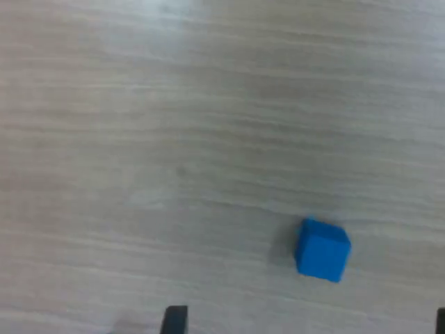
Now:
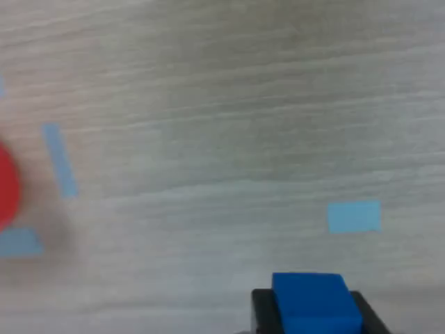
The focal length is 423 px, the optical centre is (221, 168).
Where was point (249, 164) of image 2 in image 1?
[57, 302]
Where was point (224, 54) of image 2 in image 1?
[49, 223]
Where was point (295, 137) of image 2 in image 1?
[94, 291]
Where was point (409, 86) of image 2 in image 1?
[176, 275]
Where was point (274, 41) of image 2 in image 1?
[86, 223]
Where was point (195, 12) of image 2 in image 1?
[32, 191]
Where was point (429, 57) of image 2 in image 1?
[190, 260]
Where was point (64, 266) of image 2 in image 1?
out of view
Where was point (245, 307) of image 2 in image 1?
out of view
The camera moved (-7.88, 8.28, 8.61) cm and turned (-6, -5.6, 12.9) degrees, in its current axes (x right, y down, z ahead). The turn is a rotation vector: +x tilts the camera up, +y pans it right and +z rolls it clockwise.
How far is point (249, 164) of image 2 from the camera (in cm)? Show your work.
Same point in image 1: (57, 302)
Lens distortion: small
With the camera's turn undone = (57, 302) rotated by (6, 5.6, -12.9) degrees = (134, 278)
Disparity in x = 134 - 249 = -115 px
Pixels from centre = 134 - 221 = -87 px
Depth = (focal length * move right - pixels from centre * move ahead) / disparity = (423 * (-7.88) - (-87) * 8.61) / (-115) = (-3333.24 - (-749.07)) / (-115) = -2584.17 / (-115) = 22.5 cm
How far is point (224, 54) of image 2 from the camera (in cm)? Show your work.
Same point in image 1: (49, 223)
Lens distortion: small
With the camera's turn undone = (49, 223) rotated by (6, 5.6, -12.9) degrees = (108, 208)
Disparity in y = 208 - 54 = 154 px
Pixels from centre = 208 - 168 = 40 px
Depth = (focal length * move down - pixels from centre * move ahead) / disparity = (423 * 8.28 - 40 * 8.61) / 154 = (3502.44 - 344.4) / 154 = 3158.04 / 154 = 20.5 cm
